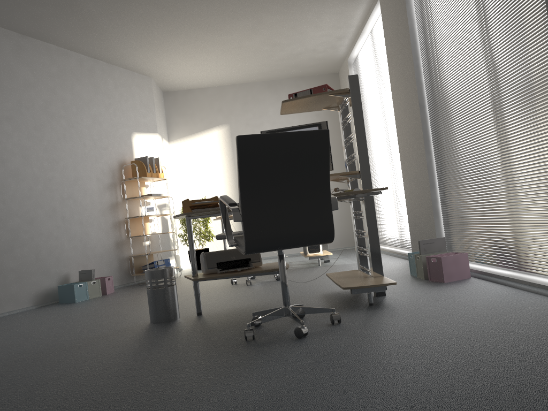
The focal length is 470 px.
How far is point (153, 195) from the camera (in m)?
6.476
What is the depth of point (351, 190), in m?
3.186
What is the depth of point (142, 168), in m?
6.316
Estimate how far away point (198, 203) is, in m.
3.570
